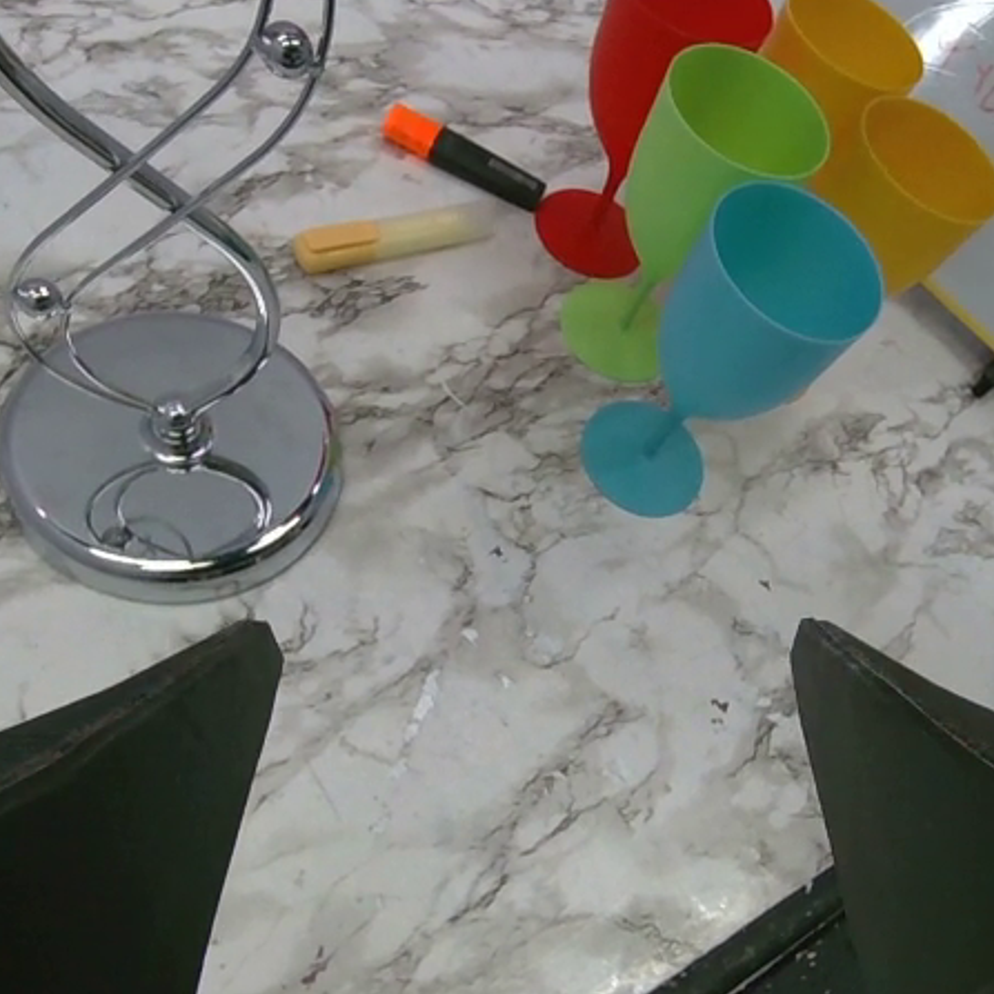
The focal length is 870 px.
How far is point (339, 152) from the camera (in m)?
0.525
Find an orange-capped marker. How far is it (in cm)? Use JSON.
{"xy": [412, 130], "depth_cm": 53.3}
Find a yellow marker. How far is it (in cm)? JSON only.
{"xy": [348, 245], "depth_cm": 47.9}
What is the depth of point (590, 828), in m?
0.397
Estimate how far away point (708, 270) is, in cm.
34.8
